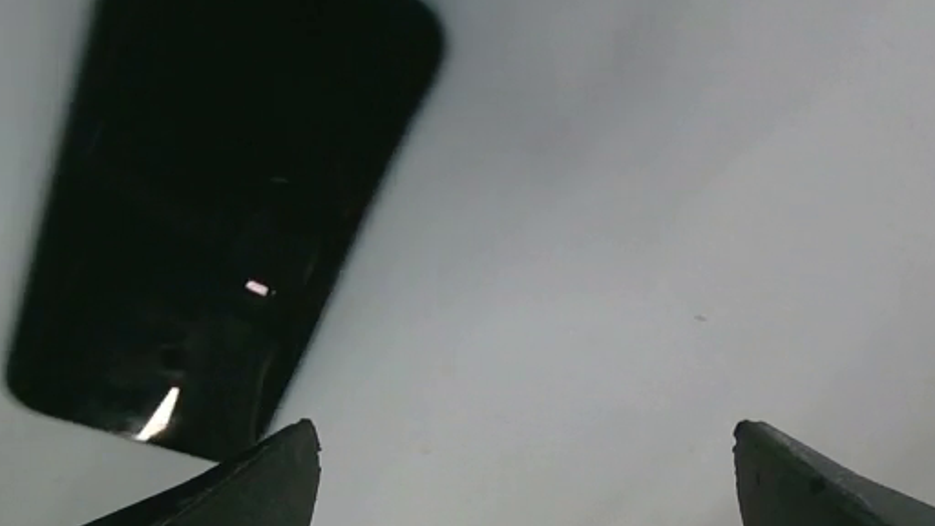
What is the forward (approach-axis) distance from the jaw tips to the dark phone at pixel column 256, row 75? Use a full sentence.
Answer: Along the tool axis, the dark phone at pixel column 256, row 75 sits beyond the tool tip by 67 mm.
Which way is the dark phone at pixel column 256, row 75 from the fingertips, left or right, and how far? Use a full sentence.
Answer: Relative to the jaws, the side-to-side position of the dark phone at pixel column 256, row 75 is 59 mm to the left.
